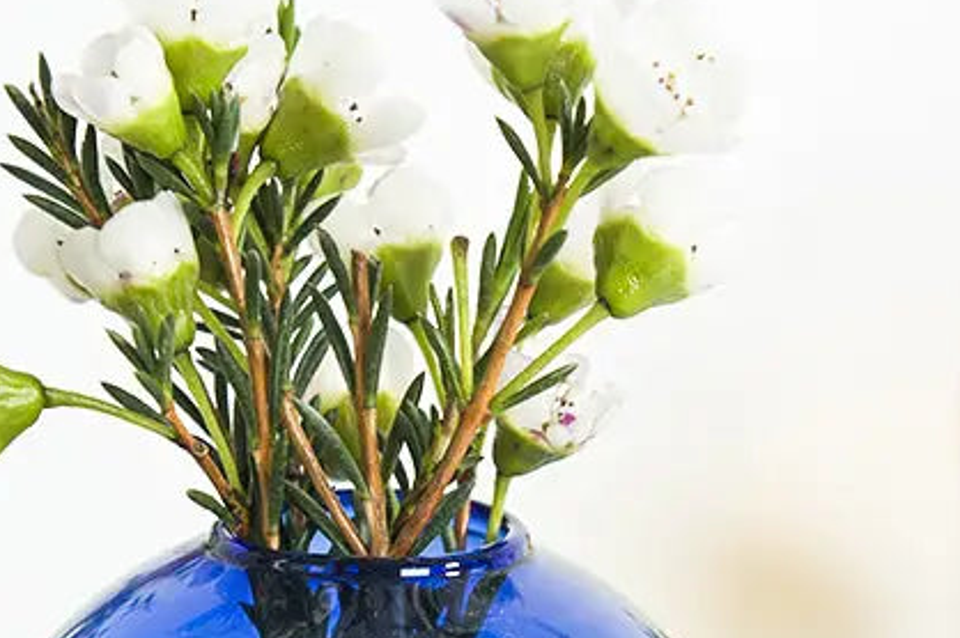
Query: How long is the vase rim in actual size in mm? Tell me briefly.
Result: The length of the vase rim is about 32 millimetres.
Query: The flower stem at (488, 377) and the vase rim at (382, 563): distance in mm? Answer in a sentence.
Result: The real-world distance between the flower stem at (488, 377) and the vase rim at (382, 563) is approximately 22 millimetres.
